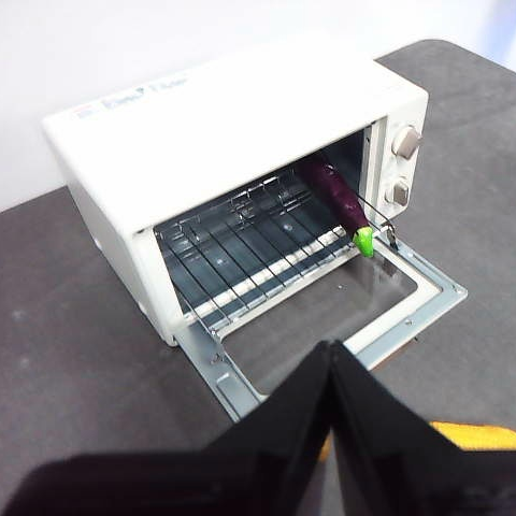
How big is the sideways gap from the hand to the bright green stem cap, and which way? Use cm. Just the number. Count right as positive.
3.6
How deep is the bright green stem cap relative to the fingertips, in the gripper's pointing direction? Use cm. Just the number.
40.8
